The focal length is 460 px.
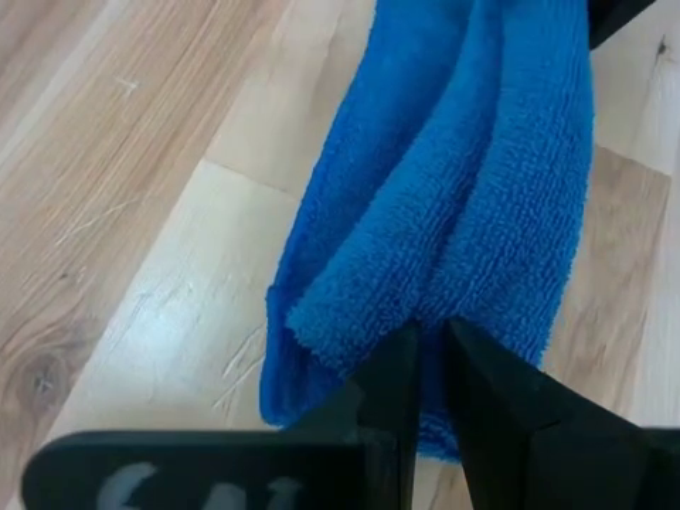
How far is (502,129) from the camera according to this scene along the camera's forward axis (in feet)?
0.352

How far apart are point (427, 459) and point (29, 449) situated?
0.090 meters

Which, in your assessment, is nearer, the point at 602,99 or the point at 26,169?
the point at 26,169

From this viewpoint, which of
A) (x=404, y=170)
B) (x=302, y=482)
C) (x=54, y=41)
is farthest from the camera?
(x=54, y=41)

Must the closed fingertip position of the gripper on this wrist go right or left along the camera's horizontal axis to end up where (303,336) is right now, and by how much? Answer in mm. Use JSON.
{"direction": "left", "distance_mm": 28}

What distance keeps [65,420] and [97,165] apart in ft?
0.203

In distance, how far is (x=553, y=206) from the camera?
0.104 metres

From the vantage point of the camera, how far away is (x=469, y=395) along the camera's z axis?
0.258 ft

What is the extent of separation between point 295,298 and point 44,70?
3.58 inches

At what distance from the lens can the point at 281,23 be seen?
0.456ft

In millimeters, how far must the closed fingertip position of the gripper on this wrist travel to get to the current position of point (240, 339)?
45

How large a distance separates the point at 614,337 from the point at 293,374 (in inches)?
3.57

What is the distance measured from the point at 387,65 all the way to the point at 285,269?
6.4cm

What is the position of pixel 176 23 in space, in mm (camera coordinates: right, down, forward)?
(-46, -66, 135)

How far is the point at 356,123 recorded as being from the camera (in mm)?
122

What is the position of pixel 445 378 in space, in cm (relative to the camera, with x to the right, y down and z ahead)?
(2.3, 2.7, 9.7)

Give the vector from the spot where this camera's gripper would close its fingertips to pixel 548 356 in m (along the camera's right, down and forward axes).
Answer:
(0.037, 0.008, 0.013)

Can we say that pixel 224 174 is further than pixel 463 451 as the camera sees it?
Yes

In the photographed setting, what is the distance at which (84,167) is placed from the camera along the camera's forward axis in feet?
0.402

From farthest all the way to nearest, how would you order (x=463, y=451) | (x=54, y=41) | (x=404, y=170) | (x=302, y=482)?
(x=54, y=41)
(x=404, y=170)
(x=463, y=451)
(x=302, y=482)

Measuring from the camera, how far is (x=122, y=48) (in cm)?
13.2

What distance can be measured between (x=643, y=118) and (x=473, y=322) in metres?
0.104

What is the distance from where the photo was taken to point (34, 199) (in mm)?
119

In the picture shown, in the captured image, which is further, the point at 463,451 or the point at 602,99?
the point at 602,99

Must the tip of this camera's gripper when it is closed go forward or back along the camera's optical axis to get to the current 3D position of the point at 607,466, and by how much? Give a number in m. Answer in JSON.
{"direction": "back", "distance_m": 0.070}

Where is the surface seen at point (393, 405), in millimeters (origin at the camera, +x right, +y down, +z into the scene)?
(8, 21, 64)

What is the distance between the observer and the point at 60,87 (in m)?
0.127
